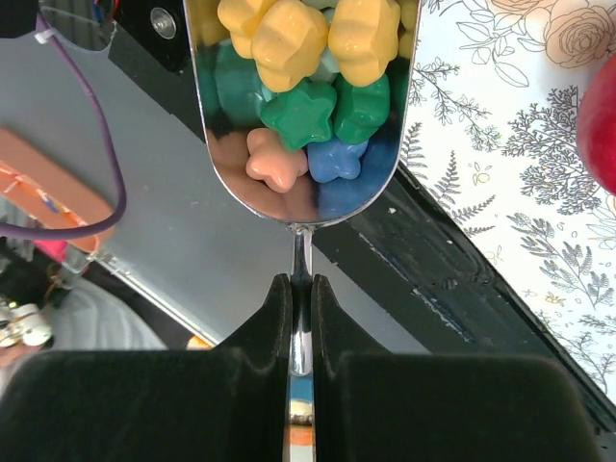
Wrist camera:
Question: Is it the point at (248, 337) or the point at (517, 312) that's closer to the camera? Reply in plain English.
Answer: The closer one is the point at (248, 337).

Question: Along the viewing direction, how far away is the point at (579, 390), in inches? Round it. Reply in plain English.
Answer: Maybe 14 inches.

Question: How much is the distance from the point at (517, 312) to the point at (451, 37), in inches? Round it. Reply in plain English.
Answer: Close to 9 inches.

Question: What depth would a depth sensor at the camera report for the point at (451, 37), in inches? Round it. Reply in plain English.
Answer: Its depth is about 8 inches.

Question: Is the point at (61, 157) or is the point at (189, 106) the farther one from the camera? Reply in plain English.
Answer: The point at (61, 157), it's more distant.

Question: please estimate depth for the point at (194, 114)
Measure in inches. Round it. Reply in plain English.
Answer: Approximately 12 inches.

